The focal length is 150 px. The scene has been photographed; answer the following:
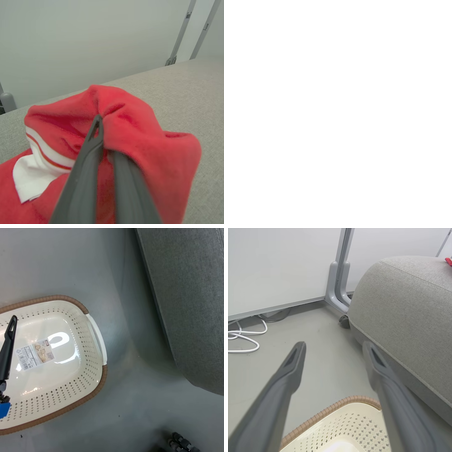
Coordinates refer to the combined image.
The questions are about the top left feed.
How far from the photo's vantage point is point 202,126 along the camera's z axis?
0.989ft

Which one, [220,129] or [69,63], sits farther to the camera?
[69,63]

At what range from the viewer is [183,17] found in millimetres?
900

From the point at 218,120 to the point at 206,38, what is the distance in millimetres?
892

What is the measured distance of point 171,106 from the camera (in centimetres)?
34.7

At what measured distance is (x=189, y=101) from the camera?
1.203 ft

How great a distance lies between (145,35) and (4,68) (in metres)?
0.654

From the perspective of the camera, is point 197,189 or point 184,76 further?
point 184,76

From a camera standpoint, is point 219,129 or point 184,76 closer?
point 219,129

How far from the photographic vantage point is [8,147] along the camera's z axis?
235 millimetres

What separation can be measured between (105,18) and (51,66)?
0.277m

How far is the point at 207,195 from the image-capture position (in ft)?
0.658

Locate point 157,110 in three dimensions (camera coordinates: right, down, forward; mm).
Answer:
(98, -3, 329)

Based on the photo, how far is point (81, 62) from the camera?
623 millimetres

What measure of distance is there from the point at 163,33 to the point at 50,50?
0.668m

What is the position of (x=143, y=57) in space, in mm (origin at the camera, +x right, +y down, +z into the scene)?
(180, -313, 877)

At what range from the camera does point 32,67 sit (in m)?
0.506
